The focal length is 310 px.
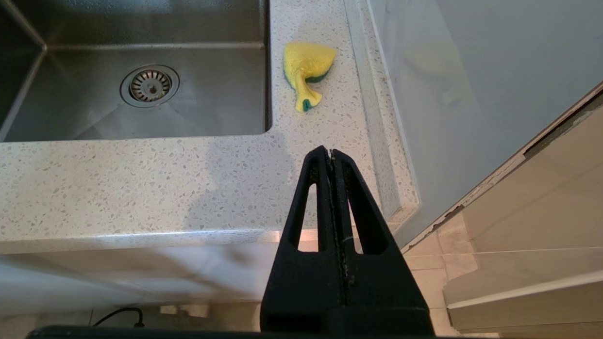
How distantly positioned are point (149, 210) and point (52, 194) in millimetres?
94

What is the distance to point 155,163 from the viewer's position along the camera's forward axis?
1.001ft

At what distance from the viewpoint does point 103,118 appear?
23.31 inches

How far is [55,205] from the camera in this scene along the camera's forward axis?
11.14 inches

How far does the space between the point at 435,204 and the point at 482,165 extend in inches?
2.61

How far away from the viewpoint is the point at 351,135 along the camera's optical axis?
33.5 centimetres

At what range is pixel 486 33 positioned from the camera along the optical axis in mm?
171

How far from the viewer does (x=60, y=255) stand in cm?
31.9

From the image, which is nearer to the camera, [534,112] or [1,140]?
[534,112]

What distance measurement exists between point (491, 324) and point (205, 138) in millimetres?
1024

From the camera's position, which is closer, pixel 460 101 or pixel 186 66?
pixel 460 101

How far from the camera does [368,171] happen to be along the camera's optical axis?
31.6 centimetres

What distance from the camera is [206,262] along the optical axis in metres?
0.38

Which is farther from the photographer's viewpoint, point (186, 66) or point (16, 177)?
point (186, 66)

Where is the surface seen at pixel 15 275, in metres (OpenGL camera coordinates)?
(-0.360, -0.134, -0.388)

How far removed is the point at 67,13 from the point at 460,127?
2.420 feet

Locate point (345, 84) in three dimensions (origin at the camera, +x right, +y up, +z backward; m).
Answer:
(0.051, 0.100, -0.368)

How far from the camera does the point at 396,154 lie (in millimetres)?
283

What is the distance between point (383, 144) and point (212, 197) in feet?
0.55

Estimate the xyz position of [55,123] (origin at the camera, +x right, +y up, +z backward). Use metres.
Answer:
(-0.461, 0.086, -0.580)

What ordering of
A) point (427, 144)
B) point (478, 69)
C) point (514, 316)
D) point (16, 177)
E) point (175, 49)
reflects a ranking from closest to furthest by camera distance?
point (478, 69), point (427, 144), point (16, 177), point (175, 49), point (514, 316)

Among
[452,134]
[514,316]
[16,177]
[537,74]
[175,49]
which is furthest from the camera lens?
[514,316]

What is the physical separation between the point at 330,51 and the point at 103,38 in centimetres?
54.6
